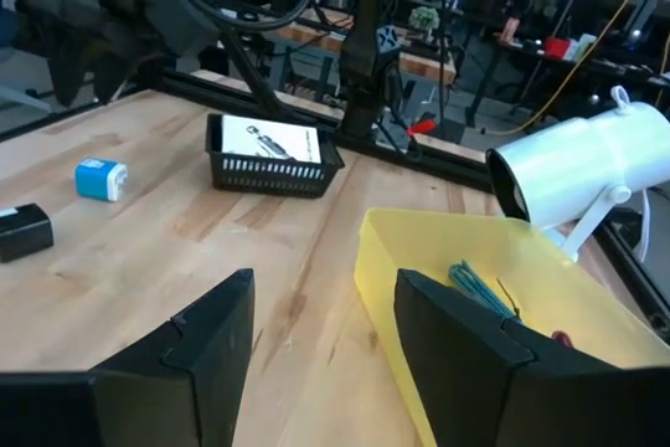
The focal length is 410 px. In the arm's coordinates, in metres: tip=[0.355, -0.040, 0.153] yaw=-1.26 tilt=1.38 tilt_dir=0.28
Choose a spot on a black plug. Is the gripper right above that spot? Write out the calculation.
Black plug: at (16, 235)
Where the gripper would land: below the image
Offset right in the image ≈ -0.201 m
Offset up in the image ≈ 0.169 m
Image right, in the arm's axes = (cos(yaw), sin(yaw)) = (cos(-1.26), sin(-1.26)) = (0.306, -0.952)
Image up, in the arm's axes = (-sin(yaw), cos(yaw)) = (0.952, 0.306)
Move = offset right × image right + offset up × image up = -0.201 × (0.306, -0.952) + 0.169 × (0.952, 0.306) = (0.099, 0.243) m
New position = tip + move = (0.355, -0.040) + (0.099, 0.243) = (0.454, 0.203) m
Length of the move = √(0.099² + 0.243²) = 0.262 m
Lined up (within 0.02 m)? 0.262 ≥ 0.02, so no
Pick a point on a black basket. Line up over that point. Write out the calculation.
Black basket: at (242, 173)
Where the gripper would land: below the image
Offset right in the image ≈ -0.046 m
Offset up in the image ≈ 0.320 m
Image right, in the arm's axes = (cos(yaw), sin(yaw)) = (cos(-1.26), sin(-1.26)) = (0.306, -0.952)
Image up, in the arm's axes = (-sin(yaw), cos(yaw)) = (0.952, 0.306)
Move = offset right × image right + offset up × image up = -0.046 × (0.306, -0.952) + 0.320 × (0.952, 0.306) = (0.291, 0.142) m
New position = tip + move = (0.355, -0.040) + (0.291, 0.142) = (0.646, 0.102) m
Length of the move = √(0.291² + 0.142²) = 0.324 m
Lined up to begin with (within 0.02 m)? 0.324 ≥ 0.02, so no
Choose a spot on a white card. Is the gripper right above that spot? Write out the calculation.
White card: at (253, 137)
Where the gripper would land: below the image
Offset right in the image ≈ -0.042 m
Offset up in the image ≈ 0.370 m
Image right, in the arm's axes = (cos(yaw), sin(yaw)) = (cos(-1.26), sin(-1.26)) = (0.306, -0.952)
Image up, in the arm's axes = (-sin(yaw), cos(yaw)) = (0.952, 0.306)
Move = offset right × image right + offset up × image up = -0.042 × (0.306, -0.952) + 0.370 × (0.952, 0.306) = (0.339, 0.153) m
New position = tip + move = (0.355, -0.040) + (0.339, 0.153) = (0.694, 0.113) m
Length of the move = √(0.339² + 0.153²) = 0.372 m
Lined up (within 0.02 m)? 0.372 ≥ 0.02, so no
